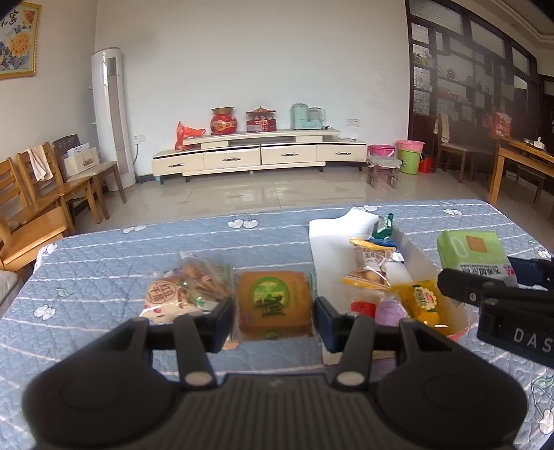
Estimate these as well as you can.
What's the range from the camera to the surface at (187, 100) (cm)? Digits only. 244.6
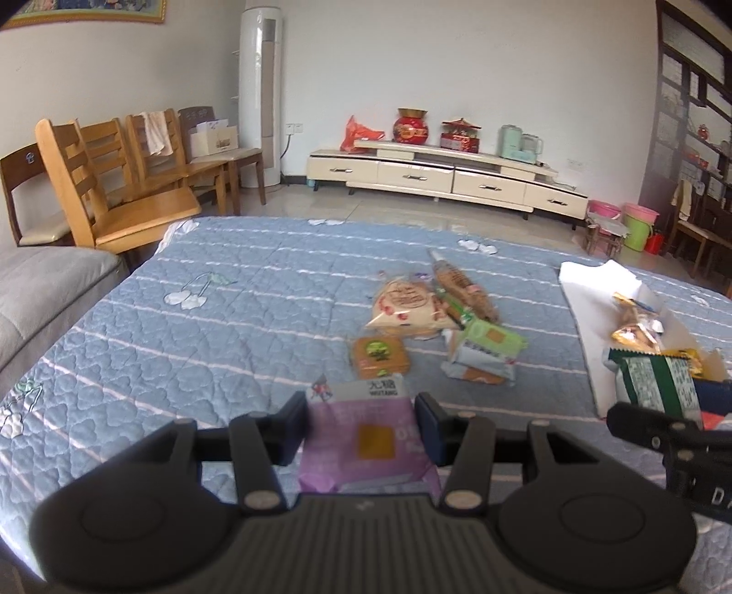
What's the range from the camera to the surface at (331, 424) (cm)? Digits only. 12.2
